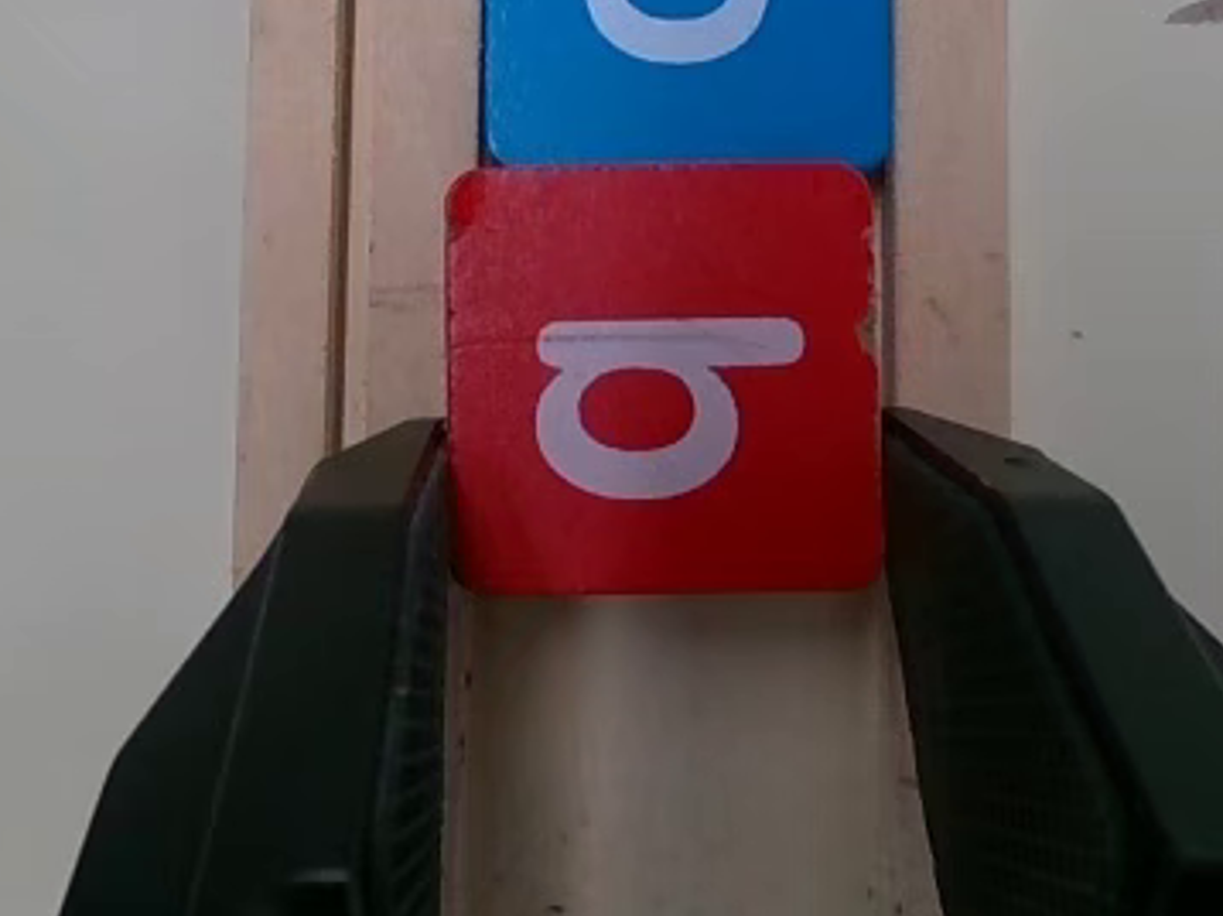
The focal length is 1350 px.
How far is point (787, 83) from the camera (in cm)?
10.7
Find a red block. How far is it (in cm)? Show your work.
Location: (664, 387)
Edge pixels: (448, 385), (874, 374)
Span in the image = √((874 − 448)² + (385 − 374)²) = 426 px
Physical span ≈ 3.0 cm
Distance = focal length × physical span / span in the image = 1350 × 3.0 / 426 = 9.5 cm
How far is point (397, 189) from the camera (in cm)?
11.3
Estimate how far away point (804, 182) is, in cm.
9.5
